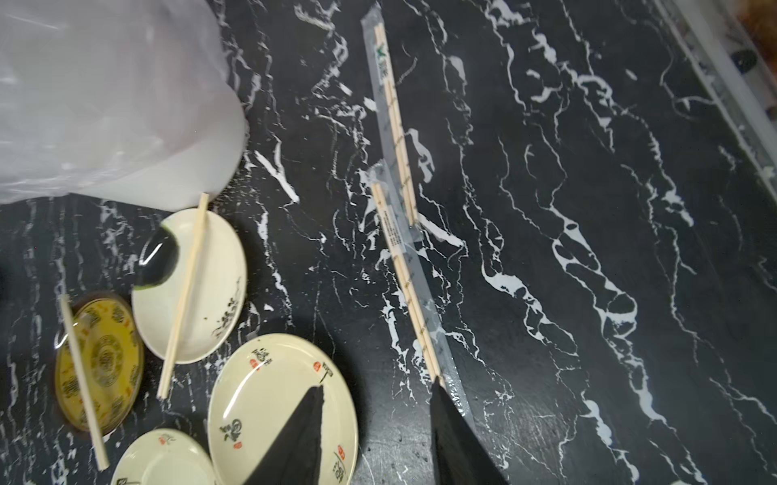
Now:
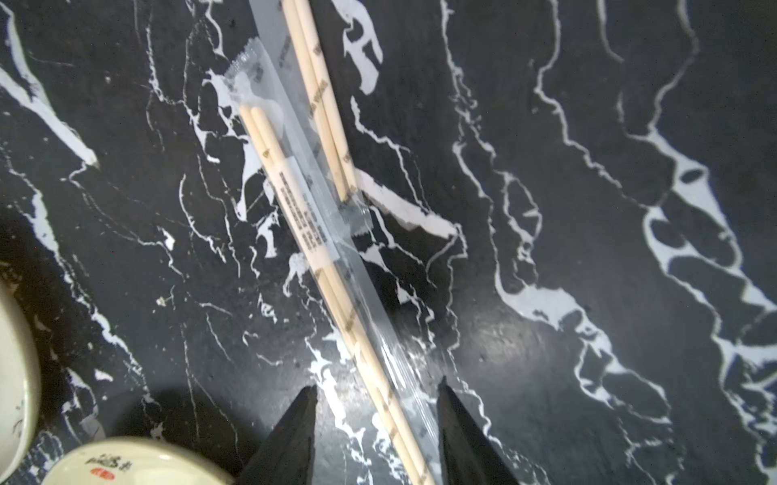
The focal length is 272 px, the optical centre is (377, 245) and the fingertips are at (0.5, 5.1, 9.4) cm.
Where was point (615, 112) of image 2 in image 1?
[534, 197]
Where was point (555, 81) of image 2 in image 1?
[507, 183]
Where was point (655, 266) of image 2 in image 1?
[560, 267]
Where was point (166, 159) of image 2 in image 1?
[331, 202]
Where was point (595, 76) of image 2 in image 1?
[524, 182]
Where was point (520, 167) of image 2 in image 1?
[493, 217]
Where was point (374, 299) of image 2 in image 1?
[421, 273]
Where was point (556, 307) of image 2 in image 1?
[512, 285]
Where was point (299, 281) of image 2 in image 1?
[384, 263]
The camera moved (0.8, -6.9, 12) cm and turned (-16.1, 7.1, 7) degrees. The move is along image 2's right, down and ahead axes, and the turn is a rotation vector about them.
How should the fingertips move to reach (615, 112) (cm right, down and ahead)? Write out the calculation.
Same point in image 1: (534, 197)
Lens distortion: small
Corrected for the turn = (534, 197) rotated by (16.1, -7.1, -7) degrees = (493, 99)
Disparity in x = 493 - 615 = -122 px
Pixels from centre = 493 - 377 = 116 px
Depth = (focal length · move right - pixels from centre · move ahead) / disparity = (272 · 0.8 - 116 · 12) / (-122) = (217.6 - 1392) / (-122) = -1174.4 / (-122) = 9.6 cm
Right of the camera ≈ 8.4 cm
Down from the camera ≈ -4.4 cm
Offset = (right, down, depth) - fingertips = (8.4, -4.4, 9.6) - (0.5, 5.1, 9.4) = (7.9, -9.5, 0.2) cm
Between the fingers? no
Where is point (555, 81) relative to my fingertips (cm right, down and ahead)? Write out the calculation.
Same point in image 1: (507, 183)
Lens distortion: small
Corrected for the turn = (507, 183) rotated by (16.1, -7.1, -7) degrees = (466, 85)
Disparity in x = 466 - 555 = -89 px
Pixels from centre = 466 - 377 = 89 px
Depth = (focal length · move right - pixels from centre · move ahead) / disparity = (272 · 0.8 - 89 · 12) / (-89) = (217.6 - 1068) / (-89) = -850.4 / (-89) = 9.6 cm
Right of the camera ≈ 6.3 cm
Down from the camera ≈ -5.4 cm
Offset = (right, down, depth) - fingertips = (6.3, -5.4, 9.6) - (0.5, 5.1, 9.4) = (5.8, -10.5, 0.2) cm
Between the fingers? no
